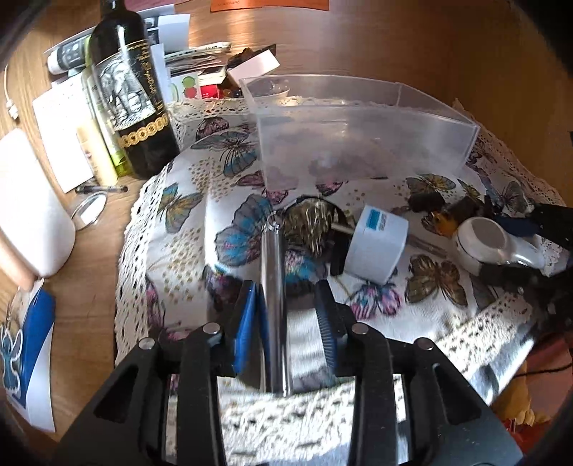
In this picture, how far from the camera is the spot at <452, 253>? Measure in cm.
13.9
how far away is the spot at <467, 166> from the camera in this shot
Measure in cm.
23.3
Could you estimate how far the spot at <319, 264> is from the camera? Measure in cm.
13.7
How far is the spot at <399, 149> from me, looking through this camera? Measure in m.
0.174
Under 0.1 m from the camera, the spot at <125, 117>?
No
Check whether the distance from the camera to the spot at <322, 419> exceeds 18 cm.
No
